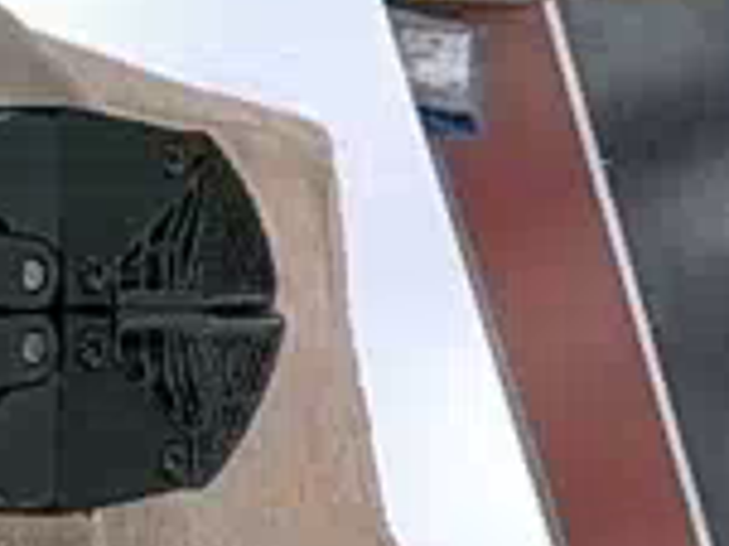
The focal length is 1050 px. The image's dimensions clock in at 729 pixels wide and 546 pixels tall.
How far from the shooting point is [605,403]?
270.2 cm

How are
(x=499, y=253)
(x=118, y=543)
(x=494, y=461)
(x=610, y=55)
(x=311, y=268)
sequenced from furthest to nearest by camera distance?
1. (x=610, y=55)
2. (x=499, y=253)
3. (x=494, y=461)
4. (x=311, y=268)
5. (x=118, y=543)

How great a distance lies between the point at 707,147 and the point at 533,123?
5.824ft

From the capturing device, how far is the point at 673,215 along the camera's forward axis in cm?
362.9

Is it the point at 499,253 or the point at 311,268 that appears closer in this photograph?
the point at 311,268

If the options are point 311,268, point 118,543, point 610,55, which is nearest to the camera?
point 118,543

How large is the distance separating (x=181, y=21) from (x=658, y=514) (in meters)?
2.710

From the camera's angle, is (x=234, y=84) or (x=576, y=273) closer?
(x=234, y=84)

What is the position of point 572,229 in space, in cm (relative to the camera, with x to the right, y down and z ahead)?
(55.8, -11.9, 278.7)

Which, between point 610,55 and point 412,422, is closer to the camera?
point 412,422

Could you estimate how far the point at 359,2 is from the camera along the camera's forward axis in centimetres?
51.0

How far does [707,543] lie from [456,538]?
2.953 meters

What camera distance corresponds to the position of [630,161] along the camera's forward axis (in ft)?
10.996

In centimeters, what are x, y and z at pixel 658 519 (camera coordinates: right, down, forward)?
(82.3, 69.8, 284.7)

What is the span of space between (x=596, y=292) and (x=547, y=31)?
30.47 inches

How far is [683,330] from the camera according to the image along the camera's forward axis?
3413 millimetres

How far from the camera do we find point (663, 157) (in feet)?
12.042

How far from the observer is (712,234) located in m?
3.986

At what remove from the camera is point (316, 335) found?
40.2 centimetres

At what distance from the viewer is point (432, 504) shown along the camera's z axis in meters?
0.464

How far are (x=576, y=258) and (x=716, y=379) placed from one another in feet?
3.916

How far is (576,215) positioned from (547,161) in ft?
0.614

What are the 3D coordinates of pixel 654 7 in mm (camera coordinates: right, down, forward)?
(1134, -1057, 4029)
